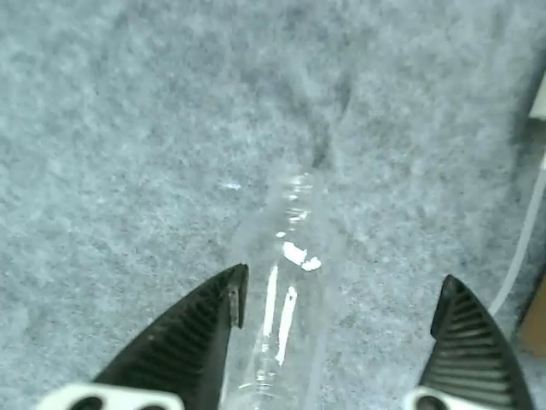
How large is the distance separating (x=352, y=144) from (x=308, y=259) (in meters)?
0.05

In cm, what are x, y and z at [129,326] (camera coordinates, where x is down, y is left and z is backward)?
(5.4, 6.8, -17.1)

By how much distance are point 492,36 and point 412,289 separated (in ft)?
0.34

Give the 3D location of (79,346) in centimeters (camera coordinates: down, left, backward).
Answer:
(6.3, 9.1, -17.3)

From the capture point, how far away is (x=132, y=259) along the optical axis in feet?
0.53

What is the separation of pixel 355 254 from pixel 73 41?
0.436ft

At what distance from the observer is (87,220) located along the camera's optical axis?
0.15 m

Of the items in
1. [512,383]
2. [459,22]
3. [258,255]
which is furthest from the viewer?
[258,255]

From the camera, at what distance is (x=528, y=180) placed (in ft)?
0.51

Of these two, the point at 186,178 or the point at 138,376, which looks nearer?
the point at 138,376

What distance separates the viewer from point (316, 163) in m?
0.15

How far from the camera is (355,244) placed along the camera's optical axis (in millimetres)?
162

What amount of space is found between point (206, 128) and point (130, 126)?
28 mm

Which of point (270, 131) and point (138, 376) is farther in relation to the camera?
point (270, 131)

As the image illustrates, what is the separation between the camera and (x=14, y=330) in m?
0.17

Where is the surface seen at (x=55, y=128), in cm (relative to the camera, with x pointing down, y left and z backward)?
(-2.8, 8.4, -14.3)

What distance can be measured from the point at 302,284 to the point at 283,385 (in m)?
0.05

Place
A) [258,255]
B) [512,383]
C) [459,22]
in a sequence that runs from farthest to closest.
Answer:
[258,255]
[459,22]
[512,383]

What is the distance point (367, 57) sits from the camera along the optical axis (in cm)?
13.9

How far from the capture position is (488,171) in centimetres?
15.4

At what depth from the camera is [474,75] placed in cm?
14.2

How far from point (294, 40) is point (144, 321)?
13.2 centimetres

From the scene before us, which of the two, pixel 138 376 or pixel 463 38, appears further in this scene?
pixel 463 38
